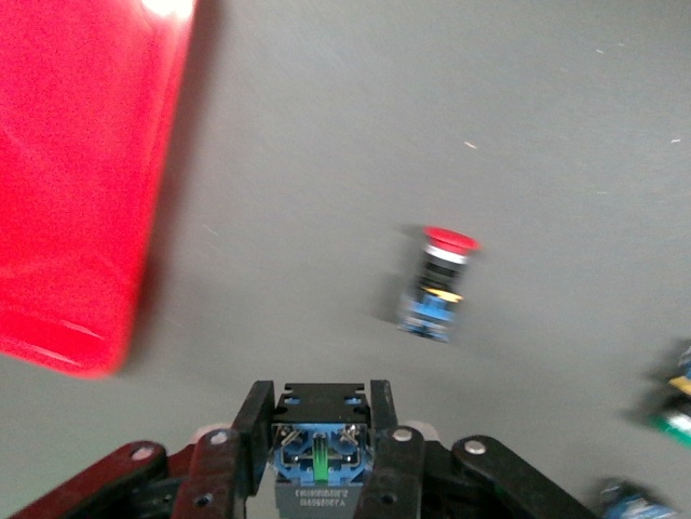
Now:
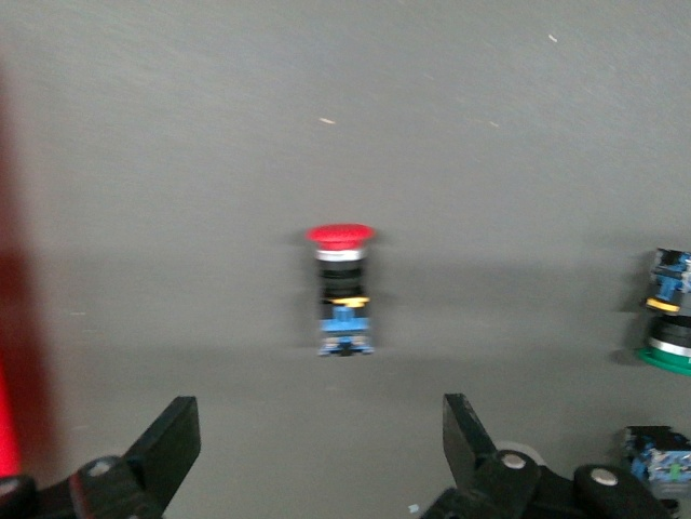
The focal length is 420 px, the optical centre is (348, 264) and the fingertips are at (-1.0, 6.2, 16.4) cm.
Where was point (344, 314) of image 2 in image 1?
[433, 303]
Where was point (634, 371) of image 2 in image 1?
[641, 433]
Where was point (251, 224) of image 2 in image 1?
[378, 207]
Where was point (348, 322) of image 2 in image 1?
[435, 310]
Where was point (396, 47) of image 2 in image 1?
[548, 105]
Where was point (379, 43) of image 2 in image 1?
[535, 99]
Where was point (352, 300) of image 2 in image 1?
[447, 293]
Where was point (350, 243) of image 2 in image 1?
[457, 248]
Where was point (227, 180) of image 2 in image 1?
[374, 166]
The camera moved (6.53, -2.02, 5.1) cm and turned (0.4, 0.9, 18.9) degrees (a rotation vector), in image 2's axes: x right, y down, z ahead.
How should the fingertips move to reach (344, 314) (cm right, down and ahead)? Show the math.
In image 1: (433, 303)
Lens distortion: small
Without the rotation = (433, 303) rotated by (-0.4, -0.9, -18.9) degrees = (435, 277)
Shift in x = 435 − 344 = 91 px
Pixels from centre = 435 − 348 = 87 px
Depth = (focal length × move right − pixels from centre × move ahead) / shift = (420 × 6.53 − 87 × 5.1) / 91 = (2742.6 − 443.7) / 91 = 2298.9 / 91 = 25.3 cm
Right of the camera = (x − centre x) × depth / focal length = (344 − 348) × 25.3 / 420 = -0.2 cm
Down from the camera = (y − centre y) × depth / focal length = (314 − 264) × 25.3 / 420 = 3.0 cm
From the fingertips = (right, down, depth) − fingertips = (-0.2, 3.0, 25.3) − (-1.0, 6.2, 16.4) = (0.8, -3.2, 8.9) cm
Between the fingers? no
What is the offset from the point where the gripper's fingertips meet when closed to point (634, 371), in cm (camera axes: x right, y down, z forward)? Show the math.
In image 1: (641, 433)
Lens distortion: small
Without the rotation = (641, 433) rotated by (-0.4, -0.9, -18.9) degrees = (671, 332)
Shift in y = 332 − 371 = -39 px
Pixels from centre = 332 − 264 = 68 px
Depth = (focal length × move down − pixels from centre × move ahead) / shift = (420 × (-2.02) − 68 × 5.1) / (-39) = (-848.4 − 346.8) / (-39) = -1195.2 / (-39) = 30.6 cm
Right of the camera ≈ 21.1 cm
Down from the camera ≈ 7.9 cm
From the fingertips = (right, down, depth) − fingertips = (21.1, 7.9, 30.6) − (-1.0, 6.2, 16.4) = (22.1, 1.7, 14.2) cm
Between the fingers? no
